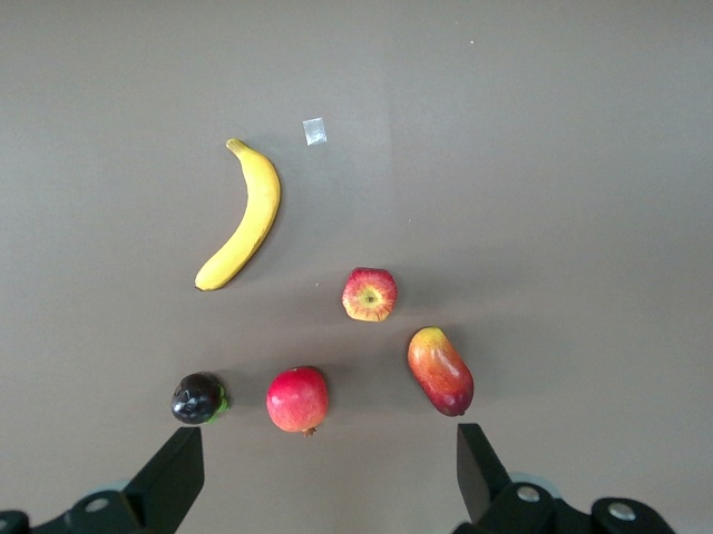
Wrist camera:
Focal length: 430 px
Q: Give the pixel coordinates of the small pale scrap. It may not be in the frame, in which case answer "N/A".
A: x=314, y=132
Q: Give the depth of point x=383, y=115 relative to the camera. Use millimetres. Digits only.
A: 522
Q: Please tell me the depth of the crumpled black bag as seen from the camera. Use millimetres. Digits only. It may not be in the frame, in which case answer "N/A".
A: N/A
